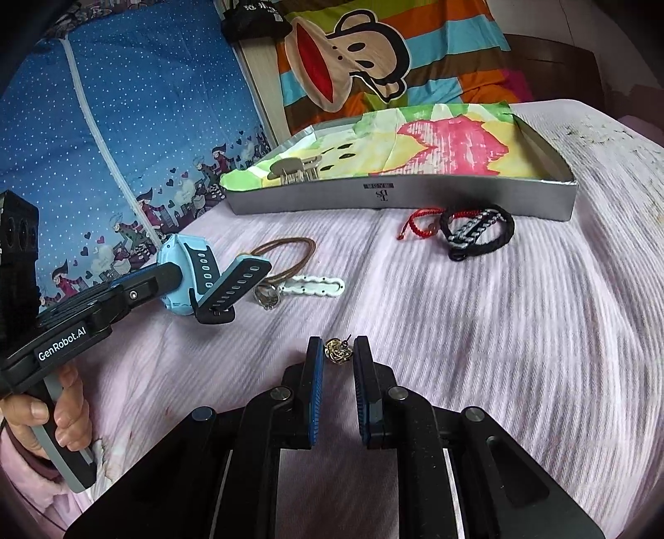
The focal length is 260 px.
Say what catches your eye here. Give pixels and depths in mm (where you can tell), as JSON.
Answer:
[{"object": "watch", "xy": [196, 265], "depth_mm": 135}, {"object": "small gold earring", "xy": [338, 352], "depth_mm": 118}, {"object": "silver ring", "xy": [266, 296]}, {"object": "white clip", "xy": [315, 287], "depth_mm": 162}, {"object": "tray", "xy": [414, 198], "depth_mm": 180}, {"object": "brown cord", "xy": [287, 252]}]

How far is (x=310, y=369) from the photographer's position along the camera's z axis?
0.090 meters

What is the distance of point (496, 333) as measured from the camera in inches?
3.97

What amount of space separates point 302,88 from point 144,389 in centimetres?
147.3

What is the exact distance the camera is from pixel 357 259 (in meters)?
0.167

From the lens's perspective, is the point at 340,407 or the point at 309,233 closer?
the point at 340,407

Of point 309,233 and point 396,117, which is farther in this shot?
point 396,117

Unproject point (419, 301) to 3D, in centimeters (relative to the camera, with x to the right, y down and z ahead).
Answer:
(4.6, 1.2, 13.1)

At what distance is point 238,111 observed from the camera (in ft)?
2.907

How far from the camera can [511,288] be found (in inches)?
4.36

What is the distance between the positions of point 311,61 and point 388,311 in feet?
4.868

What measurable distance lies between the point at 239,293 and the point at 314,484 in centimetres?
9.5

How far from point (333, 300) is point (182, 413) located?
11.4 cm

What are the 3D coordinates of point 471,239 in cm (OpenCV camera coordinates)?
(8.2, -2.4, 13.4)

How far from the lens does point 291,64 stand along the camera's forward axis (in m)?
1.024

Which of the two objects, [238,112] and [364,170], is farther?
[238,112]

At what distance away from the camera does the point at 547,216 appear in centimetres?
13.7

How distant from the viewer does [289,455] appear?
0.308 ft
